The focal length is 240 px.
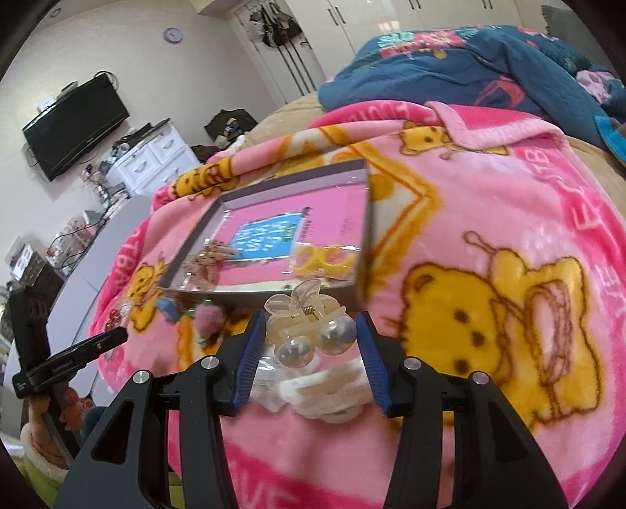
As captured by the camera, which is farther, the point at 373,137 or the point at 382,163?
the point at 373,137

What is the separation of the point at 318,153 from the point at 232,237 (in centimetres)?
25.6

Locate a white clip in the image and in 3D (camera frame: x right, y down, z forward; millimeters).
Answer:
(325, 391), at (10, 96, 153)

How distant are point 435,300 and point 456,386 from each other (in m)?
0.133

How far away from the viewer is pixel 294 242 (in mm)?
314

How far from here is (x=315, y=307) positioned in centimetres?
13.0

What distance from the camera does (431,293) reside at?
19.5 centimetres

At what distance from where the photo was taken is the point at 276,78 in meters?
2.667

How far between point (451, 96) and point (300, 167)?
1.238 ft

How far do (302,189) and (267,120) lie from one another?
101.7 centimetres

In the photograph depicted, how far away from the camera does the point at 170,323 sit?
308mm

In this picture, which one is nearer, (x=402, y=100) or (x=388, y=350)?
(x=388, y=350)

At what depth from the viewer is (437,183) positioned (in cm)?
28.0

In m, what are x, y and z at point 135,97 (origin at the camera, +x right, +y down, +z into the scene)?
(-1.406, -1.282, 1.203)

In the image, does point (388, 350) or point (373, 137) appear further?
point (373, 137)

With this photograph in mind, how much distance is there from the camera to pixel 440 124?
35.8 cm

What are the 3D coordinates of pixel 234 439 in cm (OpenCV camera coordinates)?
(-7.0, 16.7, 16.5)

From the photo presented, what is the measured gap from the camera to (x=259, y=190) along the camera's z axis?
16.64 inches
